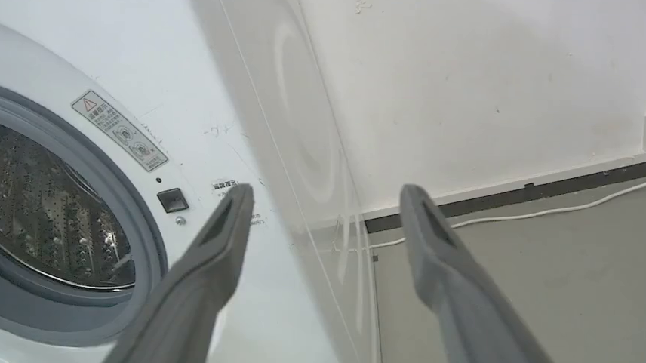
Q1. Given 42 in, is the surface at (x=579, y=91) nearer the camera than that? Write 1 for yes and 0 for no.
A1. 1

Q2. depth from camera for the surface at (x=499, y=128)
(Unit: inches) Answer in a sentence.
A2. The distance from the camera to the surface at (x=499, y=128) is 32.0 in.

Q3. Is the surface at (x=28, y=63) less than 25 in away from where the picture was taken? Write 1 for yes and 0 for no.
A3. 1

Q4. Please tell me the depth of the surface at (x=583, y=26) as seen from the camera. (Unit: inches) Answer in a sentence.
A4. From the lens, the surface at (x=583, y=26) is about 27.9 in away.

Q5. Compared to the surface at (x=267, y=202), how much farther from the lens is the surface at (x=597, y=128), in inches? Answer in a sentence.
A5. In this image, the surface at (x=597, y=128) is behind the surface at (x=267, y=202) by roughly 19.6 in.

